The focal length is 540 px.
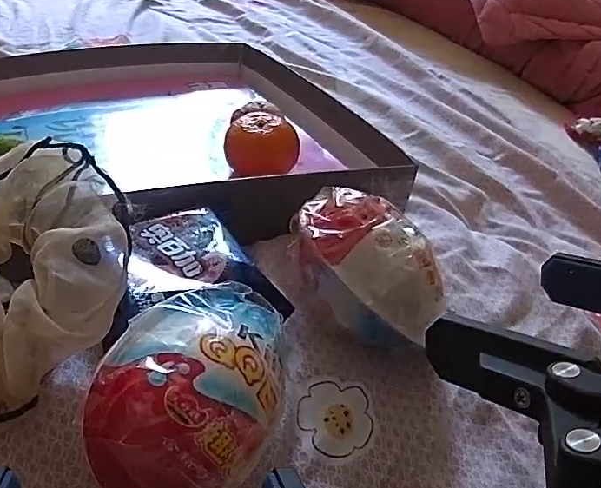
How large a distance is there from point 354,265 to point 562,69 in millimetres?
689

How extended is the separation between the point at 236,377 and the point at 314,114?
10.71 inches

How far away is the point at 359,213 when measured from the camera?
19.8cm

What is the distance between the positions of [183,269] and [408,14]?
85.1 cm

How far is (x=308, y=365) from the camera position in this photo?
0.195 metres

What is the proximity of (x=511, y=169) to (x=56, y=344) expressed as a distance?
384 millimetres

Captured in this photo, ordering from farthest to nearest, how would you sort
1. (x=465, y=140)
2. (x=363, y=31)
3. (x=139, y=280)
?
(x=363, y=31) > (x=465, y=140) > (x=139, y=280)

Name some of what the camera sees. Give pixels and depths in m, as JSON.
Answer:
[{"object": "red-and-blue wrapped toy egg", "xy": [186, 413], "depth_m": 0.116}, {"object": "white-and-red wrapped egg", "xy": [373, 266], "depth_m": 0.189}]

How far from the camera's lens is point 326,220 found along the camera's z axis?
201 millimetres

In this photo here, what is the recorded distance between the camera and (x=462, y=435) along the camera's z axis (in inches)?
7.62

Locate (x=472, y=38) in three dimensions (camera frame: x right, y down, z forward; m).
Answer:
(0.298, -0.337, 0.809)

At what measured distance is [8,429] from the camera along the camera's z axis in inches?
5.48

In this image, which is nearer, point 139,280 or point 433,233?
point 139,280

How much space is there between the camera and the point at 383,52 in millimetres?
583

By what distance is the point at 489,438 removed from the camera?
0.642ft

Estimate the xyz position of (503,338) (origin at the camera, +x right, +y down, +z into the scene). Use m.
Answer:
(0.053, 0.021, 0.131)

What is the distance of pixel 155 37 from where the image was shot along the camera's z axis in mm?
501

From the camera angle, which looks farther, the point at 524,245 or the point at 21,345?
the point at 524,245
